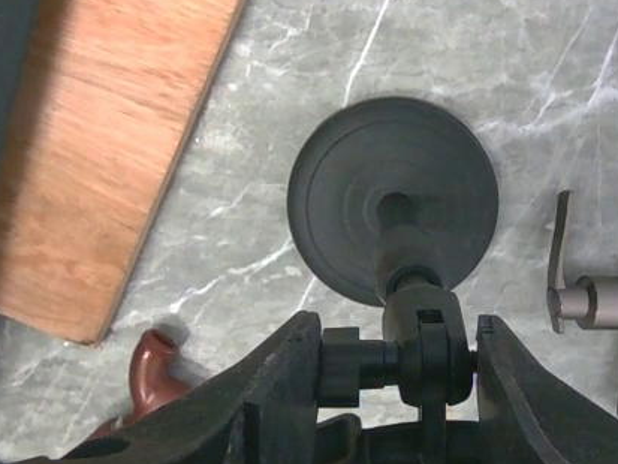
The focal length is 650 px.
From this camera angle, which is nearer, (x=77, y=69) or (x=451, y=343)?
(x=451, y=343)

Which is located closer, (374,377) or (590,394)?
(374,377)

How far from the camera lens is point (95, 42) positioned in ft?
1.07

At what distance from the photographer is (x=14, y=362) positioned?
14.93 inches

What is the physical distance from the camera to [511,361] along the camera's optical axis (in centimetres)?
10.3

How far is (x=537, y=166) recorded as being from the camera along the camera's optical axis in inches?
13.08

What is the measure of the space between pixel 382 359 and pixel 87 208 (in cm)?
23.7

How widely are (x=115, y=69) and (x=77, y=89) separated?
2.1cm

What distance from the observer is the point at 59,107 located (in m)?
0.33

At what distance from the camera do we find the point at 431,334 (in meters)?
0.15

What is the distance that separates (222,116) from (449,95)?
11.6cm

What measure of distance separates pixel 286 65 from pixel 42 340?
7.76 inches

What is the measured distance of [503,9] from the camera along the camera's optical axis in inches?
12.51

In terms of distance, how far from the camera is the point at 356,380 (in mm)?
143

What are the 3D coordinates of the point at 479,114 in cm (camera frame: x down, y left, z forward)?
(-6.1, -8.9, 32.9)

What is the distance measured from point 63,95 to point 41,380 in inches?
6.16

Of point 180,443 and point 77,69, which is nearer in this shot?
point 180,443

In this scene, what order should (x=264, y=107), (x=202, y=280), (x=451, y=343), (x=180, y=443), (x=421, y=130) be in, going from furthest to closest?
(x=202, y=280) → (x=264, y=107) → (x=421, y=130) → (x=451, y=343) → (x=180, y=443)

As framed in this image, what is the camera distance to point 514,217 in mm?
339

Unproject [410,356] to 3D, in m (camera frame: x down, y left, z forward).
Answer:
(0.028, -0.023, 0.144)

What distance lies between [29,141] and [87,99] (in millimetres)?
35

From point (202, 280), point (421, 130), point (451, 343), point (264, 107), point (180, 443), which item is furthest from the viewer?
point (202, 280)

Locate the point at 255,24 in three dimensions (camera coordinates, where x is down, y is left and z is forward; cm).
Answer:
(-10.2, 2.5, 33.0)
